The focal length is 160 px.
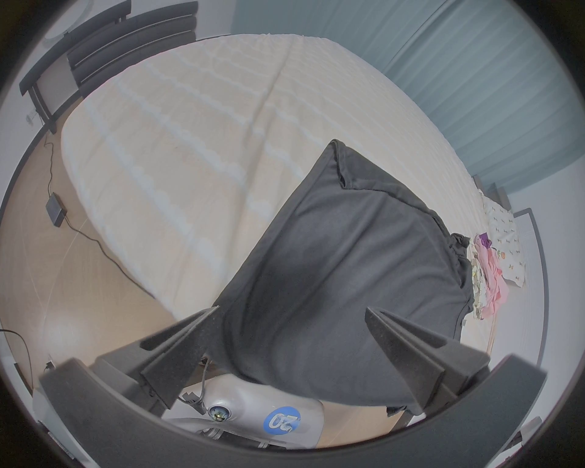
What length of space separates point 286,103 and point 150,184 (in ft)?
0.82

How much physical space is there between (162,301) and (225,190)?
137 millimetres

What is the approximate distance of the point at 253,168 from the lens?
0.590 feet

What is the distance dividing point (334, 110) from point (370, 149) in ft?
0.38

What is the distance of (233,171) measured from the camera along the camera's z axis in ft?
0.56

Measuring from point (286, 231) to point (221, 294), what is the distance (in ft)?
0.31

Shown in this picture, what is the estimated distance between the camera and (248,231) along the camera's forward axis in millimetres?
161

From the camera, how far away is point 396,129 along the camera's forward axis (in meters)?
0.36

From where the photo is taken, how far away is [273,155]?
196mm

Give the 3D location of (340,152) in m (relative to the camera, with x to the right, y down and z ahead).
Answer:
(0.077, -0.131, 0.230)

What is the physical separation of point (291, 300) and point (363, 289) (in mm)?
95

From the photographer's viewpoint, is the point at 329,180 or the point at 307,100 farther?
the point at 307,100

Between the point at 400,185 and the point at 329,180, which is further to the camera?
the point at 400,185

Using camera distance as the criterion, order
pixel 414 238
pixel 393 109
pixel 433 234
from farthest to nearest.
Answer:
pixel 393 109
pixel 433 234
pixel 414 238

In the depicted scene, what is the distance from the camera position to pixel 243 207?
16.5 centimetres

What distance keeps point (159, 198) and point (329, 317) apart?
0.23 meters

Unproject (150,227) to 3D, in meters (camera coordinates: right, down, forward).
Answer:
(-0.147, -0.007, 0.130)

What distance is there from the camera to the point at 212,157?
16.6 centimetres

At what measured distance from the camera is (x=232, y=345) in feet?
0.42

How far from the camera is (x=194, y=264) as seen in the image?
137 mm

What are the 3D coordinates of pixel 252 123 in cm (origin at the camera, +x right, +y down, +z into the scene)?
(-5.7, -15.9, 19.6)

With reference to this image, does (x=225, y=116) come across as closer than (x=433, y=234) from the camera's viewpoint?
Yes

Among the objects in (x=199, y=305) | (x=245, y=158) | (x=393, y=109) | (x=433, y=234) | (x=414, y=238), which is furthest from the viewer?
(x=393, y=109)
